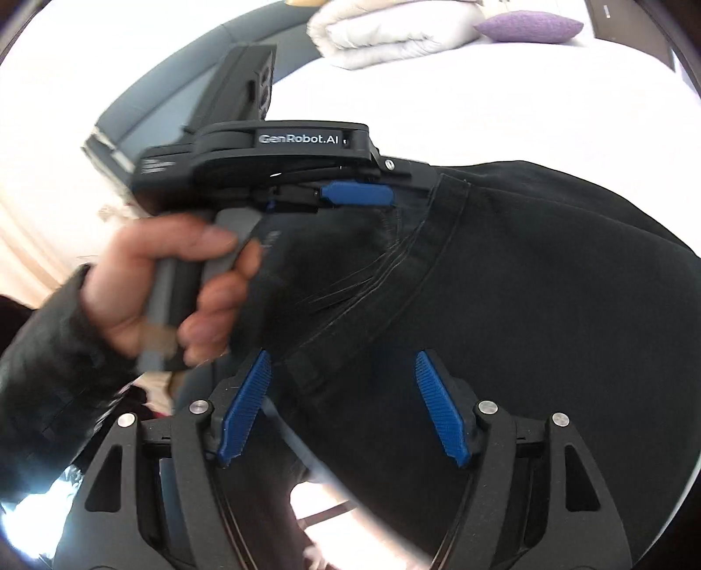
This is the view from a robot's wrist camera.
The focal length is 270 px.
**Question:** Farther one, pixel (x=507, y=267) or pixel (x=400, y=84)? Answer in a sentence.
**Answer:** It would be pixel (x=400, y=84).

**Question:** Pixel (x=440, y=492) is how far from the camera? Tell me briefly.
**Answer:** About 0.115 m.

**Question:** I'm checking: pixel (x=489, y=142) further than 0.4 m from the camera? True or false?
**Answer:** False.

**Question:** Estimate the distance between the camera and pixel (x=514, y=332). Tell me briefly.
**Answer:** Estimated at 0.152 m.

